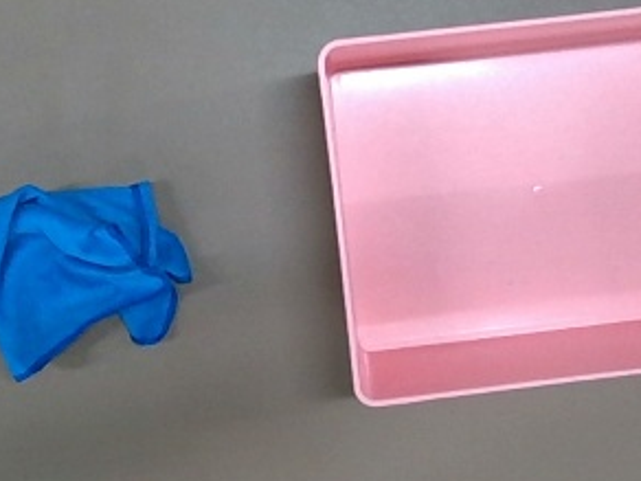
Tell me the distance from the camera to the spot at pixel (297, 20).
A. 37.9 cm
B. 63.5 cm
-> B. 63.5 cm
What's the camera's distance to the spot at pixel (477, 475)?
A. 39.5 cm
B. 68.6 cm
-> B. 68.6 cm
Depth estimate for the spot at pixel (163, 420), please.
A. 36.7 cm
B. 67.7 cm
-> B. 67.7 cm
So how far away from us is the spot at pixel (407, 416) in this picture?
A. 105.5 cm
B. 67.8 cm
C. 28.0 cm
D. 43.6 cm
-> B. 67.8 cm
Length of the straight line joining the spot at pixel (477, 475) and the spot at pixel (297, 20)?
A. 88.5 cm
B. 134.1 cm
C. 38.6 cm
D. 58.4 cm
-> C. 38.6 cm
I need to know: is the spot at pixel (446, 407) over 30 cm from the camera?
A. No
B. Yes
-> B. Yes
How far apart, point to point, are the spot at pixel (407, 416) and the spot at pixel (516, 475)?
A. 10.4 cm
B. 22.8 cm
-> A. 10.4 cm
